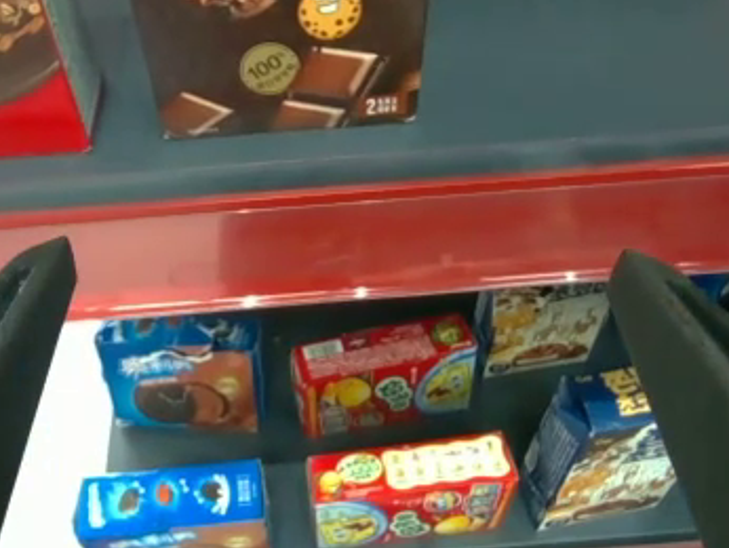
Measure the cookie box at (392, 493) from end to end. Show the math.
Actual size ~ 13.5 cm
Opposite edges: (314, 504), (517, 478)
Size in the image = sqrt((517 - 314)**2 + (504 - 478)**2) = 205 px
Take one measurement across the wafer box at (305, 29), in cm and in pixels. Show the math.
Actual size ~ 8.0 cm
Opposite edges: (142, 29), (424, 29)
Size in the image = 424 - 142 = 282 px
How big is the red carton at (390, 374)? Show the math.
Actual size ~ 14.1 cm
Opposite edges: (295, 392), (475, 359)
Size in the image = sqrt((475 - 295)**2 + (392 - 359)**2) = 183 px
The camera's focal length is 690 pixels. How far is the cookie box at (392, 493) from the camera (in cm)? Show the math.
Depth = focal length * actual size / size in the image = 690 * 13.5 / 205 = 45.4 cm
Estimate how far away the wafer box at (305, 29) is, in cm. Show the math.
Depth = focal length * actual size / size in the image = 690 * 8.0 / 282 = 19.6 cm
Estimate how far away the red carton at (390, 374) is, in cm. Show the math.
Depth = focal length * actual size / size in the image = 690 * 14.1 / 183 = 53.2 cm
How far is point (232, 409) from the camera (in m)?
0.557
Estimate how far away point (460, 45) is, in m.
0.258
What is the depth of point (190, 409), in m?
0.558
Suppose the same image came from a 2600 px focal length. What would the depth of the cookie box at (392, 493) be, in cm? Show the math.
Depth = focal length * actual size / size in the image = 2600 * 13.5 / 205 = 171.2 cm
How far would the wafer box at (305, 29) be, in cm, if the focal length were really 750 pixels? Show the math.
Depth = focal length * actual size / size in the image = 750 * 8.0 / 282 = 21.3 cm
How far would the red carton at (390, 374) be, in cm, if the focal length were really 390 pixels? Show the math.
Depth = focal length * actual size / size in the image = 390 * 14.1 / 183 = 30.0 cm
